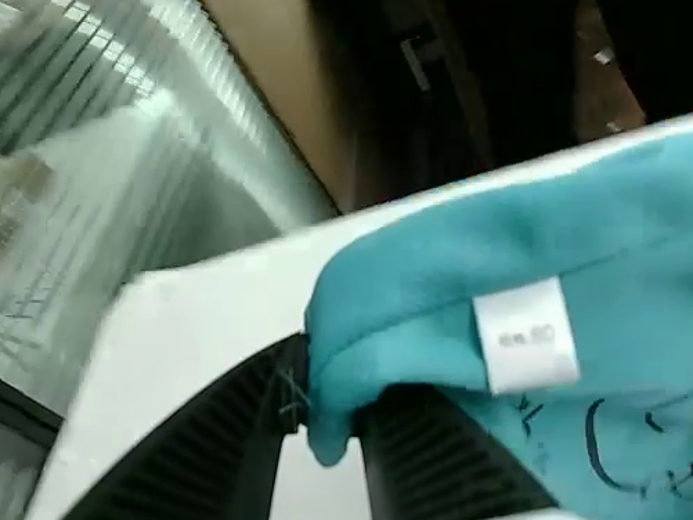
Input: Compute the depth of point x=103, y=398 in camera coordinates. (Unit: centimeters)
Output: 61 cm.
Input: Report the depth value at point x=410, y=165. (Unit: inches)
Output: 79 in.
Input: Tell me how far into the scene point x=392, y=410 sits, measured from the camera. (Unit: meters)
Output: 0.11 m.
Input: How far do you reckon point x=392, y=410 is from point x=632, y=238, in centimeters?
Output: 6 cm.
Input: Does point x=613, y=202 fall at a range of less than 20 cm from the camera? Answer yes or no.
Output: Yes.
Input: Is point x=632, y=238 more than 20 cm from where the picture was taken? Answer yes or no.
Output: No.
